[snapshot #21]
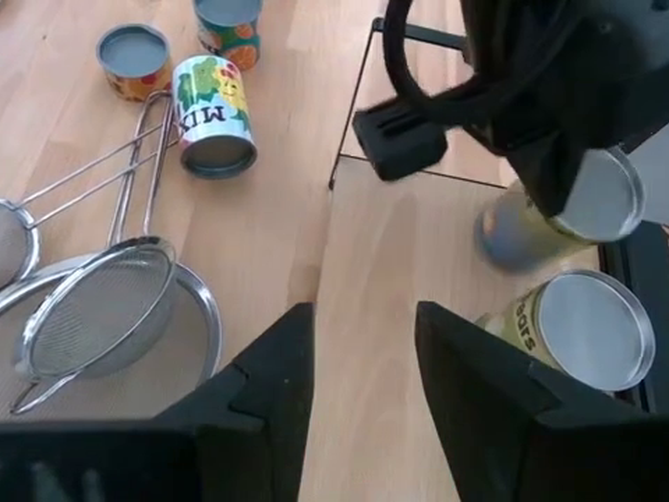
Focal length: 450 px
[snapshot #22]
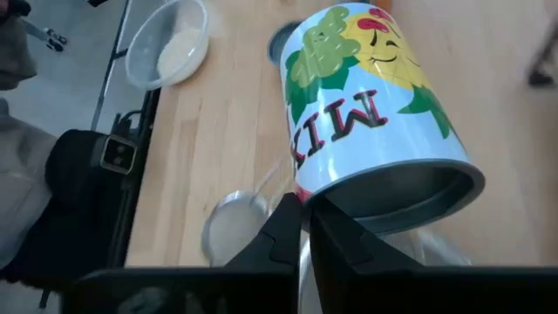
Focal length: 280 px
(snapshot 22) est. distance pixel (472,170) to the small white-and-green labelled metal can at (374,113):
35 mm
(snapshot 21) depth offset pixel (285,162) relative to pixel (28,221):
92 mm
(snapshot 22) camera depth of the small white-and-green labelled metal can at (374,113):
89 mm
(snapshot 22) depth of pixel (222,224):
271 mm
